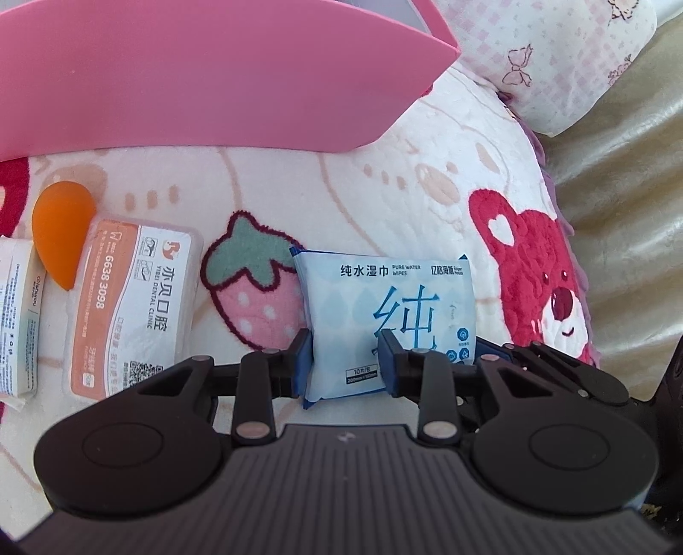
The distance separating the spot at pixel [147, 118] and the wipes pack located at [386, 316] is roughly 16.8 centimetres.
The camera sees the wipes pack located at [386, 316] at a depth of 16.6 centimetres.
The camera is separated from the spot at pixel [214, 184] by 17.0 centimetres.
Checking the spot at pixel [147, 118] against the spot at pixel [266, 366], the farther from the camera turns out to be the spot at pixel [147, 118].
